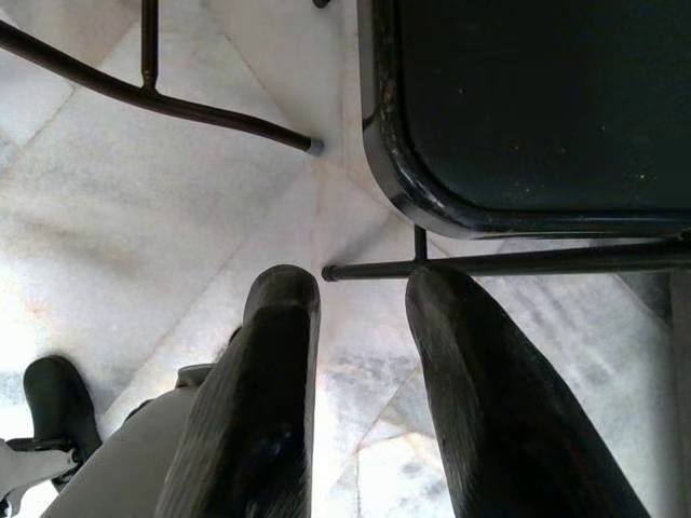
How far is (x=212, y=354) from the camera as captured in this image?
62.5cm

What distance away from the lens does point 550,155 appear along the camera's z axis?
25.0 centimetres

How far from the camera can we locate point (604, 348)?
0.693 metres

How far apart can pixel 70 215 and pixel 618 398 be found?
87.2 cm

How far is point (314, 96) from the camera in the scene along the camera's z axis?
62.5cm

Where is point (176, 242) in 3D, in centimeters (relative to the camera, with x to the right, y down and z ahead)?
(-24.1, -1.7, 62.1)

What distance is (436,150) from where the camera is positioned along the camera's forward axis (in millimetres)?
245

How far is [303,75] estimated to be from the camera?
0.624 metres

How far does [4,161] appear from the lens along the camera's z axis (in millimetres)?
604

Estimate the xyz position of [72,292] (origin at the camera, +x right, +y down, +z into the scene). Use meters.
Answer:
(-0.386, 0.055, 0.614)

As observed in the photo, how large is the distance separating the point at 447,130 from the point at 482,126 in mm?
20

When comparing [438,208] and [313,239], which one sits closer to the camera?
[438,208]

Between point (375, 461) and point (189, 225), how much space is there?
0.440 meters

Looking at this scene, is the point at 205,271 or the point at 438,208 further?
the point at 205,271

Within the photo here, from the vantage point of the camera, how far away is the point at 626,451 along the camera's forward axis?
0.694m

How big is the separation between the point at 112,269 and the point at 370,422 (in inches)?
17.03

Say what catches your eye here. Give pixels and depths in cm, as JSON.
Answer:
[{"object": "black chair seat", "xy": [528, 98], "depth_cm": 24.8}]

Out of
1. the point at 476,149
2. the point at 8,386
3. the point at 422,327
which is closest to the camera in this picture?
the point at 422,327
